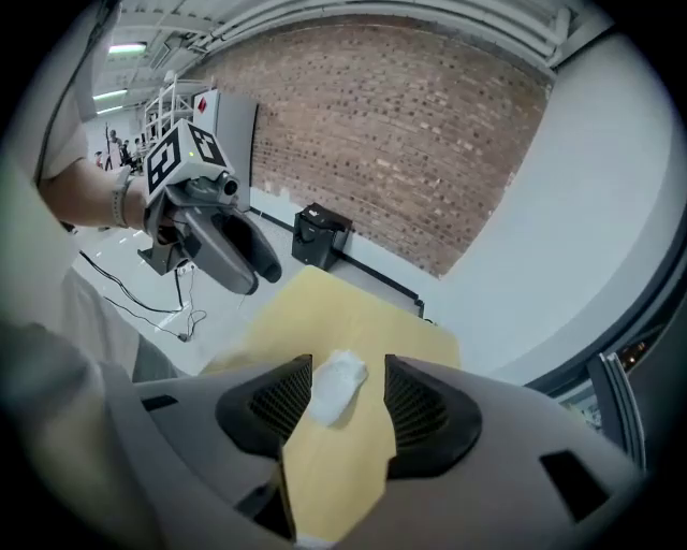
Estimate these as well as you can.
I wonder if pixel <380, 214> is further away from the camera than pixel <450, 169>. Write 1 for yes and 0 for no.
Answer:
1
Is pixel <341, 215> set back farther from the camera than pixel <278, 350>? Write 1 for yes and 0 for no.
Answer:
1
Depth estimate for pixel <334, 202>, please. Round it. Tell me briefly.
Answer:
Approximately 1.6 metres.
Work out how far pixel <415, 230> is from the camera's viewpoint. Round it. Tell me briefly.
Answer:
Somewhere near 1.4 metres.
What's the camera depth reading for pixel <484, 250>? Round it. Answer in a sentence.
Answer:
Pixel <484, 250> sits about 1.0 metres away.
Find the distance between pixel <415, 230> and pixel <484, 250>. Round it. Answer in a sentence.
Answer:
I'd say 0.6 metres.
